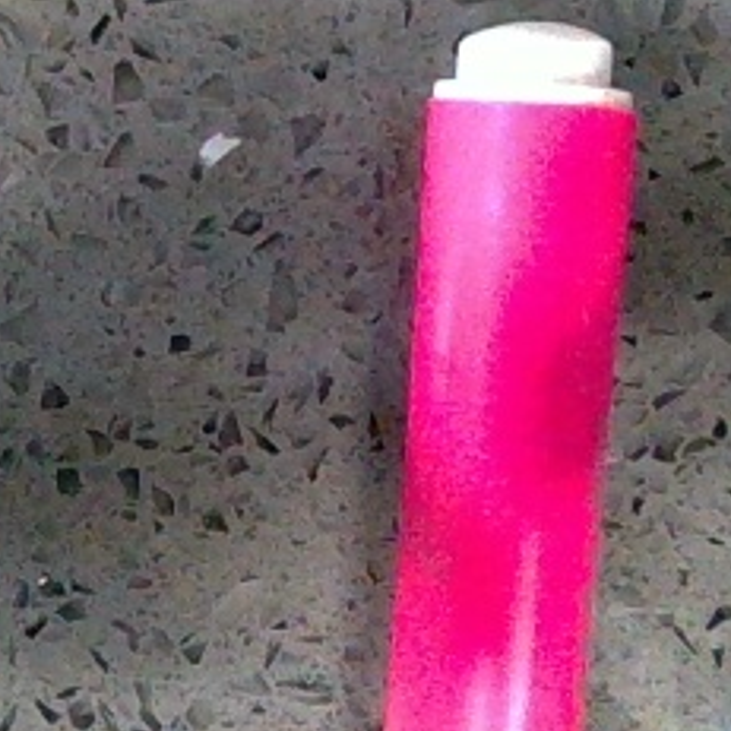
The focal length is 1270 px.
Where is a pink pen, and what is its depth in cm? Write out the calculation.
Pixel: (533, 137)
Edges: (405, 471), (598, 485)
Apparent size = √((598 - 405)² + (485 - 471)²) = 194 px
Physical size ≈ 1.4 cm
Depth = focal length · physical size / apparent size = 1270 · 1.4 / 194 = 9.2 cm
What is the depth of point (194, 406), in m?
0.104
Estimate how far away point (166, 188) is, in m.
0.103
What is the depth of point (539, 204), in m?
0.089
